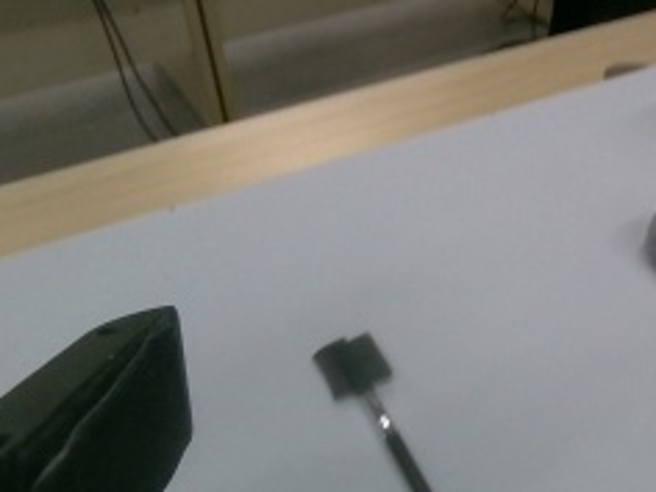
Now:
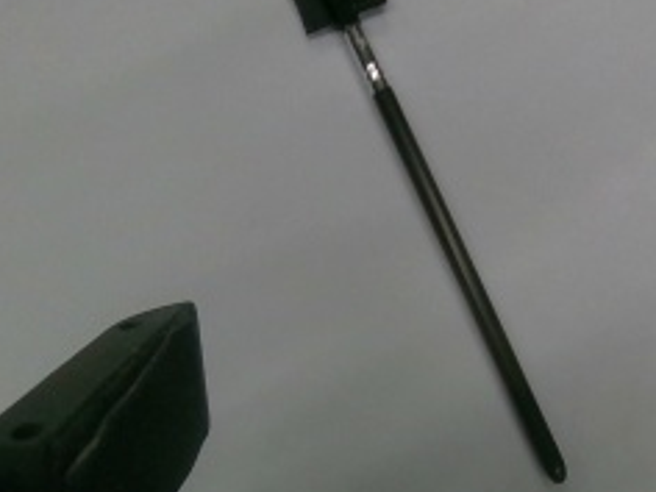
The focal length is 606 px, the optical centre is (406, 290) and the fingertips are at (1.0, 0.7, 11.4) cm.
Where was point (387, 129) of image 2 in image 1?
[396, 462]
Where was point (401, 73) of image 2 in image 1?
[405, 421]
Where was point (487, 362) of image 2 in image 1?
out of view
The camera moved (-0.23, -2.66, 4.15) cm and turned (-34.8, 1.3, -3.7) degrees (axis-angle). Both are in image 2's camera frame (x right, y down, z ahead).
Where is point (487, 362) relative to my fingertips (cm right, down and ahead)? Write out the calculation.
Same point in image 1: out of view, so can't triangulate
Depth by eye ≈ 16.3 cm
Right of the camera = (x - centre x) · depth / focal length = (487 - 406) · 16.3 / 606 = 2.2 cm
Down from the camera = (y - centre y) · depth / focal length = (362 - 290) · 16.3 / 606 = 1.9 cm
Offset = (right, down, depth) - fingertips = (2.2, 1.9, 16.3) - (1.0, 0.7, 11.4) = (1.2, 1.2, 4.9) cm
Would closing now pinch that exact spot? no
